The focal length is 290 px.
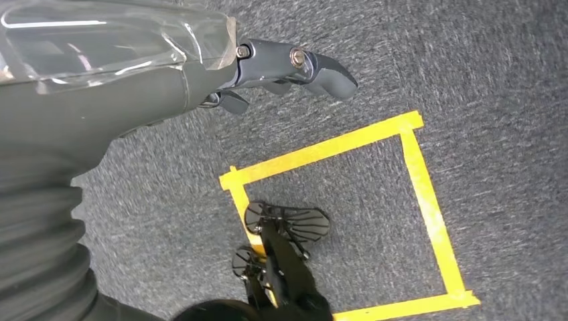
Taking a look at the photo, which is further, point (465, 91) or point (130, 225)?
point (130, 225)

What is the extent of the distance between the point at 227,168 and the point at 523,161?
525 millimetres

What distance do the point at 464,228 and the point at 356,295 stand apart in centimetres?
24.4

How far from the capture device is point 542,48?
0.442 metres

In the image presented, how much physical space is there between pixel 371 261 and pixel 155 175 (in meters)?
0.480

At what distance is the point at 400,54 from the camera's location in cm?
48.2

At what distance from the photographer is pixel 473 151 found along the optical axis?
1.610ft

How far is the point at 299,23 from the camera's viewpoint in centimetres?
50.3

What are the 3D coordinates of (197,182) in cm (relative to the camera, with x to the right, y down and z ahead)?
(-18.1, 5.1, 60.0)

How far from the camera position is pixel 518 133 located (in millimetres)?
472

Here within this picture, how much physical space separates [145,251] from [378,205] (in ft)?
1.724

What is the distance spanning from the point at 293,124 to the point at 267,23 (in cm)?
18.6

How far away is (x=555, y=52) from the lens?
440 mm

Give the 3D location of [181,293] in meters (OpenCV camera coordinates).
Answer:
(-0.239, 0.314, 0.664)

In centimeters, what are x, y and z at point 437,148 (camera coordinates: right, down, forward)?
(26.6, -1.6, 50.1)

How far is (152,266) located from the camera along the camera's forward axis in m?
0.664

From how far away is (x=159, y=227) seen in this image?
64.0 cm

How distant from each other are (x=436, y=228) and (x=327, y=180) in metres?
0.218

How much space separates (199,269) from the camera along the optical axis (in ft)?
2.106
